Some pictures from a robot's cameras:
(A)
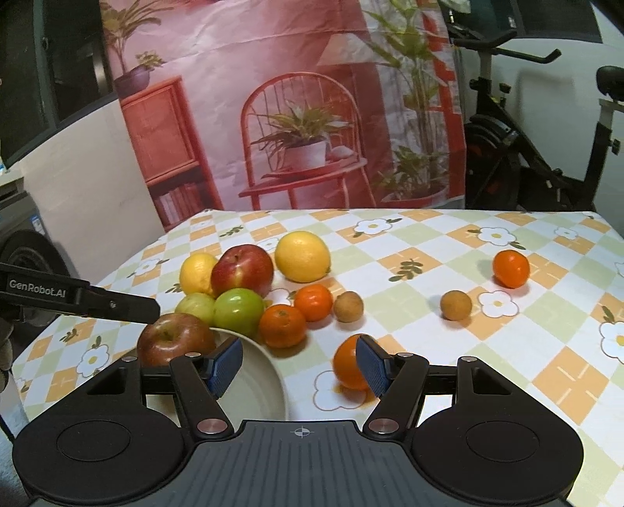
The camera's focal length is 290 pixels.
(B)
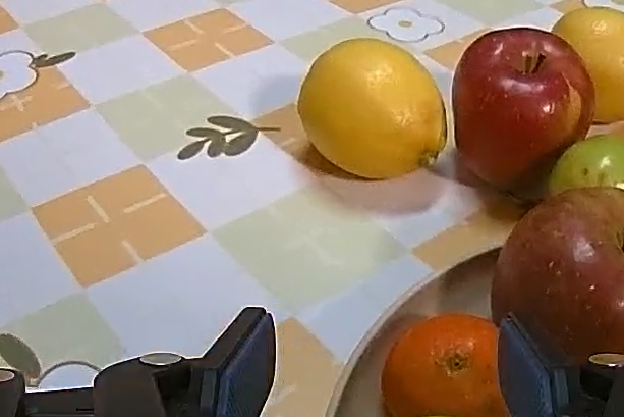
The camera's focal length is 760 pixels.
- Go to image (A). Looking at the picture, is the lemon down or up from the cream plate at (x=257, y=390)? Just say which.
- Up
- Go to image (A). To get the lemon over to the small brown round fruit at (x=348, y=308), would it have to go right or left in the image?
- Right
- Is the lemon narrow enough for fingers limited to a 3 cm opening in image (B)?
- No
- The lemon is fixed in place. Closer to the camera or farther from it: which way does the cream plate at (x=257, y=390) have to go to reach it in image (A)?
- Farther
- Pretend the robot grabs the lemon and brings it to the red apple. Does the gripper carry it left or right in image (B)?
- Right
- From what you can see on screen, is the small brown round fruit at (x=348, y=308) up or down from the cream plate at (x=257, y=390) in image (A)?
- Up
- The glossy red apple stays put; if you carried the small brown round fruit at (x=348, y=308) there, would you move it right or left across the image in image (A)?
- Left
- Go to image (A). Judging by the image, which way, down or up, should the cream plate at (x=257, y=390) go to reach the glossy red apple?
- Up
